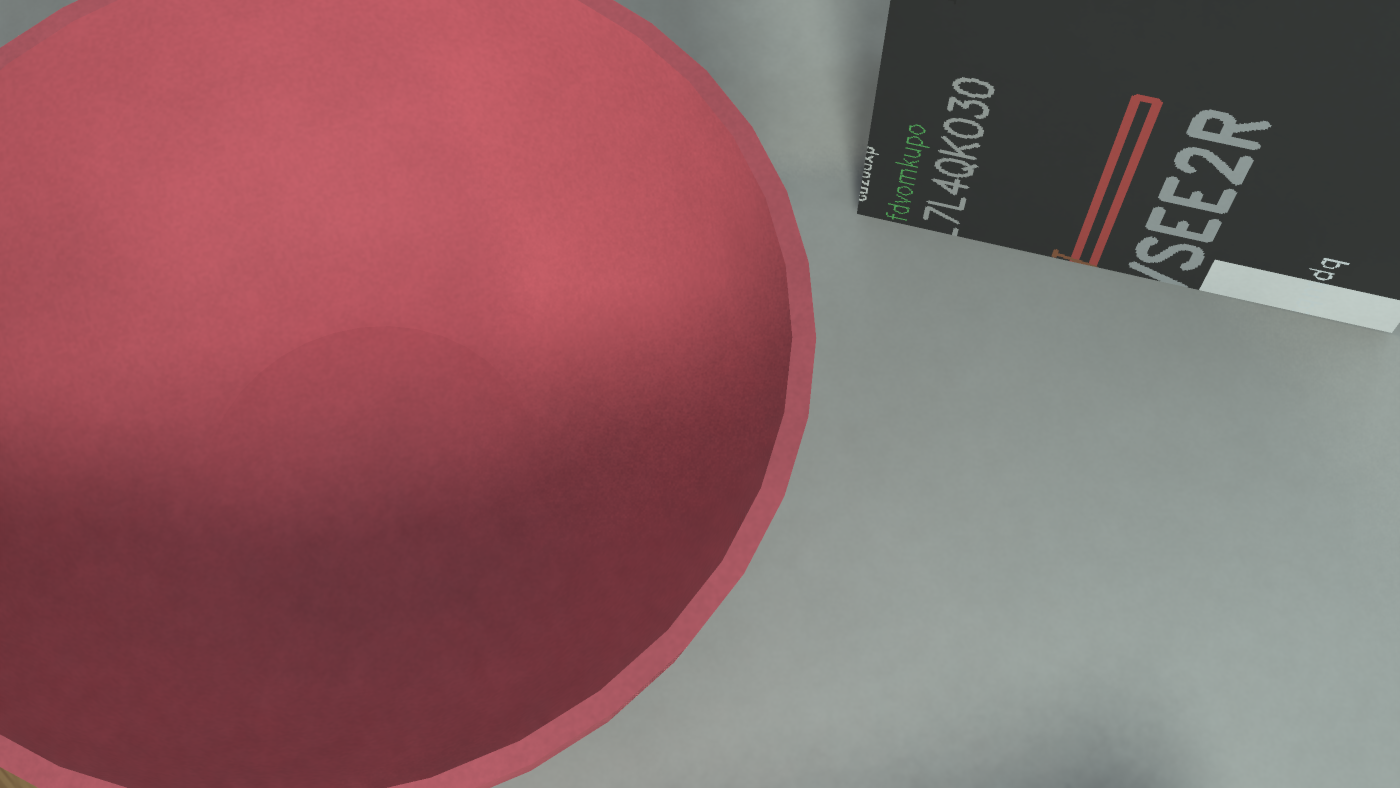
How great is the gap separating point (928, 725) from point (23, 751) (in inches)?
4.73

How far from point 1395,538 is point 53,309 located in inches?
7.90

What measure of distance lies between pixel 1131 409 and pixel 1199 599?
0.03m

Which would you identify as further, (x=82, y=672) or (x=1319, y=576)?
(x=1319, y=576)

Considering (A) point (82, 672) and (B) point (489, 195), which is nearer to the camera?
(A) point (82, 672)

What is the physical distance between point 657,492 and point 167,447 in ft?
0.25

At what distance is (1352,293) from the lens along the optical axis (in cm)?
26.8

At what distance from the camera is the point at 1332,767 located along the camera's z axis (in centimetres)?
24.4

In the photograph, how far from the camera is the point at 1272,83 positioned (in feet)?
0.76

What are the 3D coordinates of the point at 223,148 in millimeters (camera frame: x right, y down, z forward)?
(-72, -37, 262)

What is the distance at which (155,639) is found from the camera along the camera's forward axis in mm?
242

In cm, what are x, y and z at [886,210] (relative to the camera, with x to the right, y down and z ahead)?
(3.0, -3.0, 28.0)

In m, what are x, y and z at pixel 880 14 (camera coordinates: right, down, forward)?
(0.031, -0.066, 0.303)

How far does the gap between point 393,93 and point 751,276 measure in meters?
0.07

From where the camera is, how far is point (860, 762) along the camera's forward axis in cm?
24.4

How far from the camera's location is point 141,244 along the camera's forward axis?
0.26 m

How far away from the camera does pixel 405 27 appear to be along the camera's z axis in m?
0.26

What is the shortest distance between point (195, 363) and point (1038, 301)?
5.19 inches

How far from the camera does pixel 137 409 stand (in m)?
0.26

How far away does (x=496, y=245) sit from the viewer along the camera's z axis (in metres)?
0.27
